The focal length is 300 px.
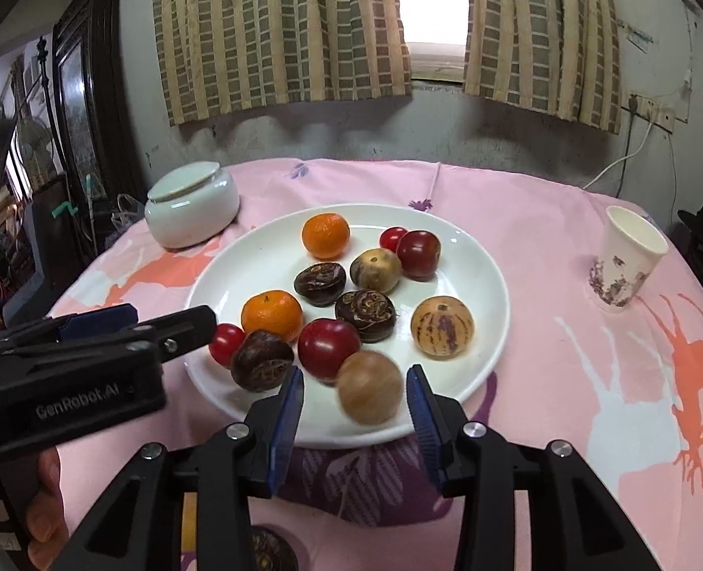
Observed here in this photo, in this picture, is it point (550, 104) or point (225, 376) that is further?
point (550, 104)

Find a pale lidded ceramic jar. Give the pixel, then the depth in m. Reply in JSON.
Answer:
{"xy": [191, 210], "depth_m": 0.322}

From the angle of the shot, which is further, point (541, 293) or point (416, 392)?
point (541, 293)

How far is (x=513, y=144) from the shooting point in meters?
0.753

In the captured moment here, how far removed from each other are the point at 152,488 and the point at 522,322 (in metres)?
0.252

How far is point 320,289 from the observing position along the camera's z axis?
0.759 feet

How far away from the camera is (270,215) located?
14.76 inches

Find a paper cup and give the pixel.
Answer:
[627,264]

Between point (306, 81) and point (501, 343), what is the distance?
80.6cm

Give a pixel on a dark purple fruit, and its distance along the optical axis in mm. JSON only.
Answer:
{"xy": [261, 360], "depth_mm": 164}

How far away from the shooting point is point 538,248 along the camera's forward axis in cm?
28.2

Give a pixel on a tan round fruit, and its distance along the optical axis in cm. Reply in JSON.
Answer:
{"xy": [369, 386], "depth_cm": 13.9}

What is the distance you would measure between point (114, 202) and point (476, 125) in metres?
1.545

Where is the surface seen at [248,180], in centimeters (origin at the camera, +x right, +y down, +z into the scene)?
(-17.1, -17.5, 46.0)

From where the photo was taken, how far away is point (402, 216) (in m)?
0.303

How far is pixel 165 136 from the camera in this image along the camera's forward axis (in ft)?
3.469

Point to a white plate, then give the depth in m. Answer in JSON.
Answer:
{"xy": [478, 276], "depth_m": 0.232}

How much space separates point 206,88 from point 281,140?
1.154 ft

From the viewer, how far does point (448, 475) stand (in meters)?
0.060

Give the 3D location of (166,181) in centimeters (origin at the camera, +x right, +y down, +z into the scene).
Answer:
(-24.7, -14.1, 33.0)

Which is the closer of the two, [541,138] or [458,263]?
[458,263]

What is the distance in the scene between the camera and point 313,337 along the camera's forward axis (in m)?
0.175
